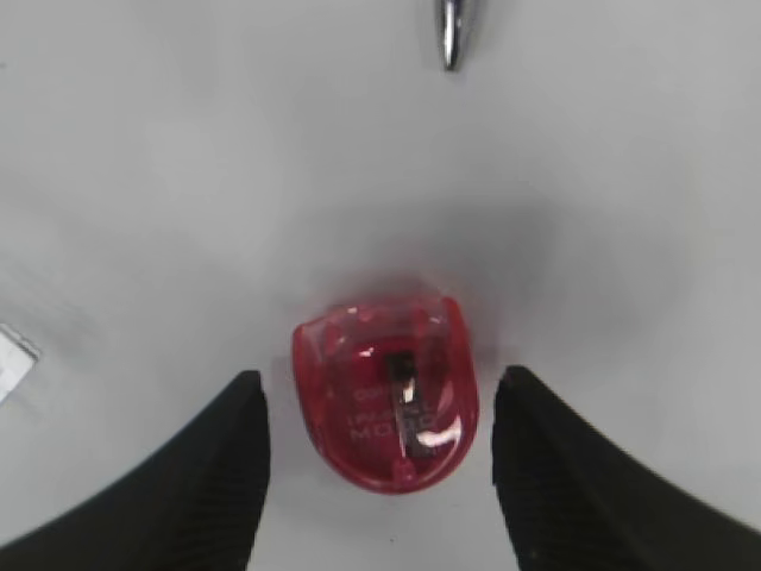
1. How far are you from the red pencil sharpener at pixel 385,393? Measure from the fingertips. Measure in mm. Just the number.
3
